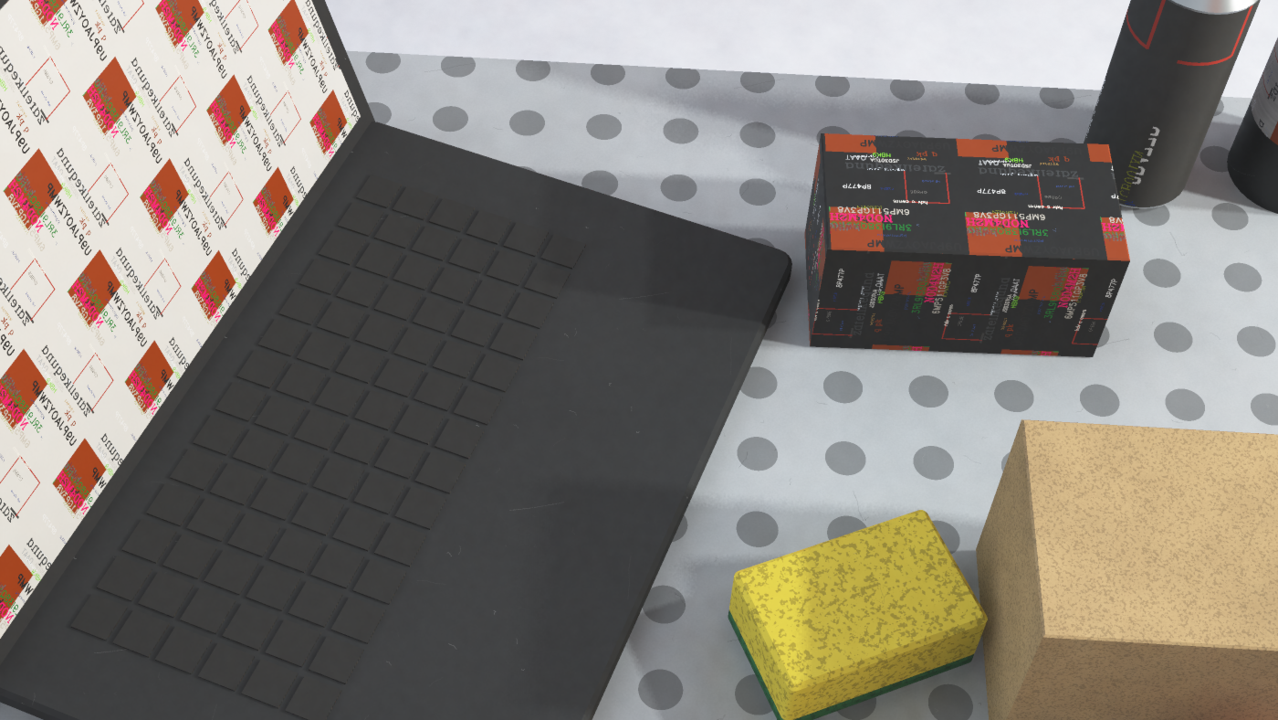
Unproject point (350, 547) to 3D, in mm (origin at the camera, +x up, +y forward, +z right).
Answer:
(-77, 737, -118)

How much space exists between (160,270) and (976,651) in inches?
14.63

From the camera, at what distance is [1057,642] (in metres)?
0.63

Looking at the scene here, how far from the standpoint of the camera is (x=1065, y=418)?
80.3 centimetres

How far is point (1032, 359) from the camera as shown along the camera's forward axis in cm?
82.2

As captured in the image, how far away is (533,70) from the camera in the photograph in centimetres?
92.4

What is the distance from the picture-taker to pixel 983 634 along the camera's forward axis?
0.73 meters

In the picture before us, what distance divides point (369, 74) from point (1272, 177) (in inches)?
17.71

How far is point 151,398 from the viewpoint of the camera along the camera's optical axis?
75.9 cm

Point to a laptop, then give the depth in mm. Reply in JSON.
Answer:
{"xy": [326, 386], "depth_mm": 784}

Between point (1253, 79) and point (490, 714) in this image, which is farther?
point (1253, 79)

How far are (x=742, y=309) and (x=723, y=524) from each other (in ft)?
0.35

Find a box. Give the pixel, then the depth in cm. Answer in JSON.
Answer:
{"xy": [962, 245], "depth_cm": 77.0}

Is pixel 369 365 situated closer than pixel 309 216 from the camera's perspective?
Yes

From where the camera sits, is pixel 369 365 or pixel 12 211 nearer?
pixel 12 211

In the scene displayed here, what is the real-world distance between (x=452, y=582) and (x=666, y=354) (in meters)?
0.15

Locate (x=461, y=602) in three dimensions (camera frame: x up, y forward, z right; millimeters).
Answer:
(-97, 723, -71)

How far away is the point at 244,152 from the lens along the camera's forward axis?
79.2 cm

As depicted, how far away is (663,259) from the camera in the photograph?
2.740 ft
